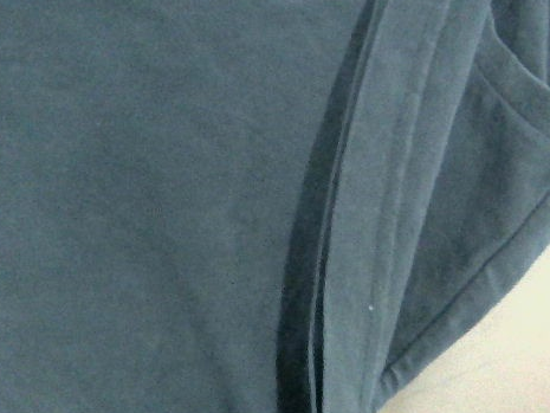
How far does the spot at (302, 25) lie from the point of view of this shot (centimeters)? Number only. 21.0
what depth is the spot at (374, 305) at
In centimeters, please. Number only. 18.9
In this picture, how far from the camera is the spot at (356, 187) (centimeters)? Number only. 19.7
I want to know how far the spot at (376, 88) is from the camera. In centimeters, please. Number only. 19.9
